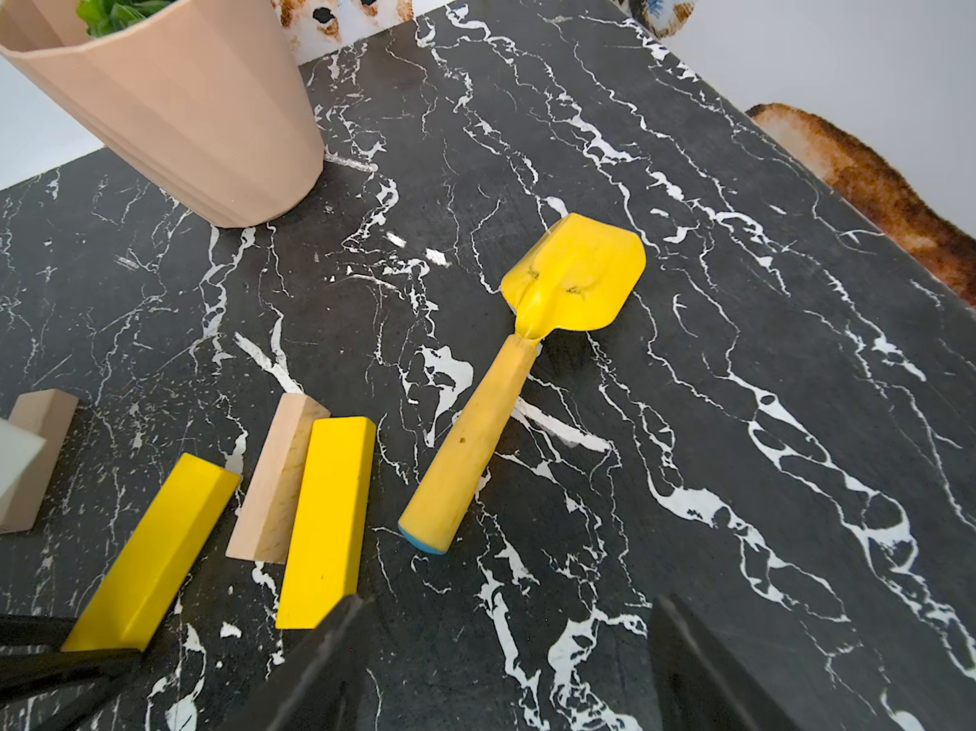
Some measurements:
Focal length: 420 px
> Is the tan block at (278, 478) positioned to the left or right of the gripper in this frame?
left
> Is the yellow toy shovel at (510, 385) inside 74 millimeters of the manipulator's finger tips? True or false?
false
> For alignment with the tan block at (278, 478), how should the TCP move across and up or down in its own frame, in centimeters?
left by 11.3 centimeters; down by 4.3 centimeters
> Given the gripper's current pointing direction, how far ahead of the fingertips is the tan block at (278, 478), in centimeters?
9.5 centimeters
